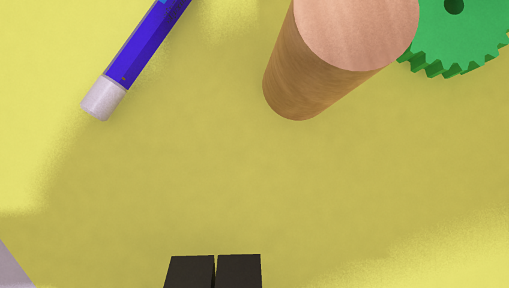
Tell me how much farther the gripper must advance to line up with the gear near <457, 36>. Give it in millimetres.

44 millimetres

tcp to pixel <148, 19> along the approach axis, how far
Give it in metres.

0.042 metres

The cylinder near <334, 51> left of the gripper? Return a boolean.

false

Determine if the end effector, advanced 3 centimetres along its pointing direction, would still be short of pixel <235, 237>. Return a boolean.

false

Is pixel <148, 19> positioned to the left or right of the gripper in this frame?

left

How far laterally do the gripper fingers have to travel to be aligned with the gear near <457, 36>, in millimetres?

right by 79 millimetres

